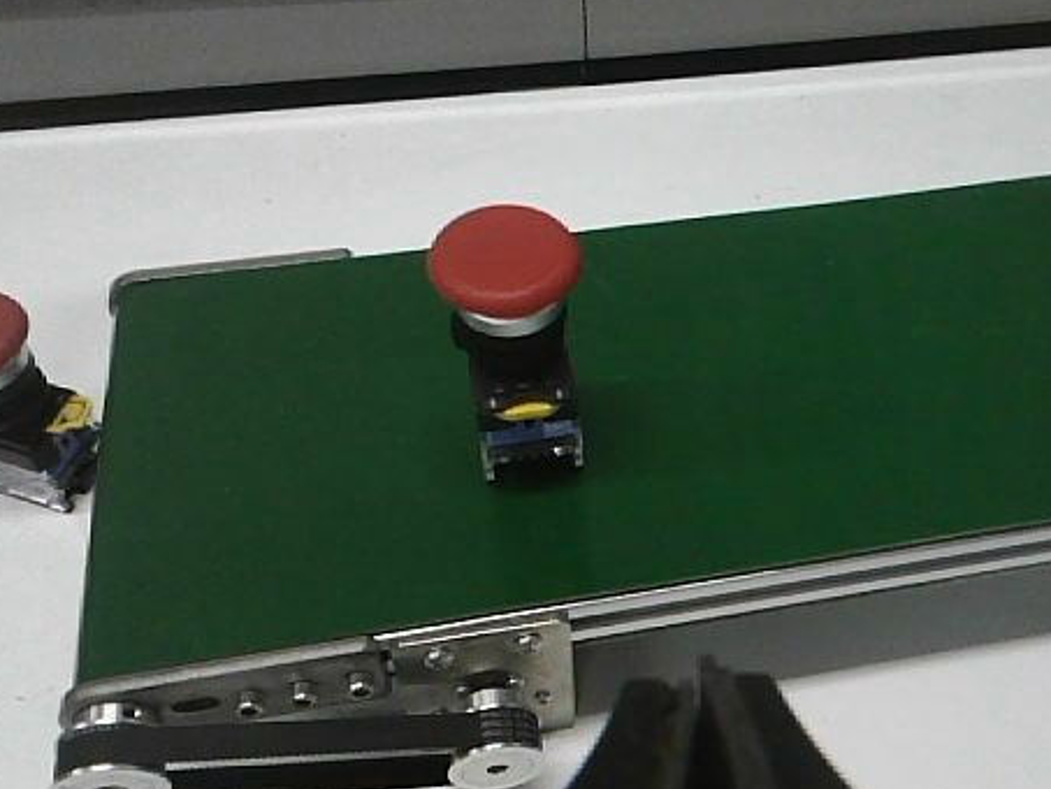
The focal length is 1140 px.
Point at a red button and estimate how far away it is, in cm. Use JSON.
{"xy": [506, 263], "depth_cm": 28.0}
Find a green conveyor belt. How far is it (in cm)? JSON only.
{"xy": [845, 379], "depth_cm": 36.5}
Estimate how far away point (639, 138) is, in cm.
54.3
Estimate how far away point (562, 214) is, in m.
0.510
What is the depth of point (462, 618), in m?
0.310
